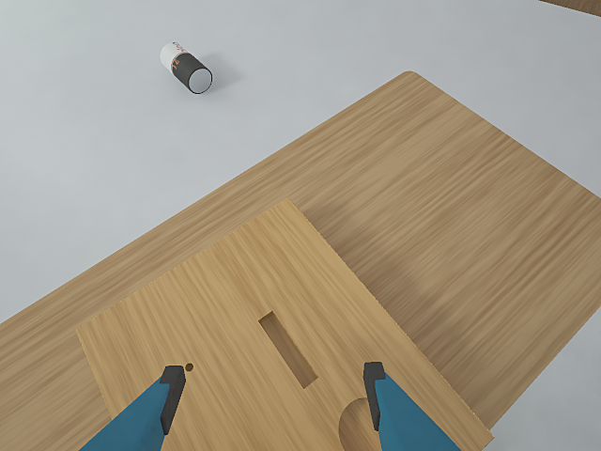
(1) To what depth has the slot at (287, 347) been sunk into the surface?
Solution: 0.008 m
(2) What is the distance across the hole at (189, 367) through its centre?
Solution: 0.005 m
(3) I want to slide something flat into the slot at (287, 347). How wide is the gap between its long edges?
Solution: 0.010 m
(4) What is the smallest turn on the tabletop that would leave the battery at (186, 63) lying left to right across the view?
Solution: 49 deg
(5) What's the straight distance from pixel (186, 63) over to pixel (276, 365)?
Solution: 0.272 m
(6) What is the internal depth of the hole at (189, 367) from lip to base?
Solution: 0.006 m
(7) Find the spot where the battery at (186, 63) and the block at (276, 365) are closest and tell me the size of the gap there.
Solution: 0.160 m
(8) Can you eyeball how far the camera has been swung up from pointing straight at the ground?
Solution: 29 deg
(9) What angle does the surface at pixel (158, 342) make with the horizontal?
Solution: 0 deg
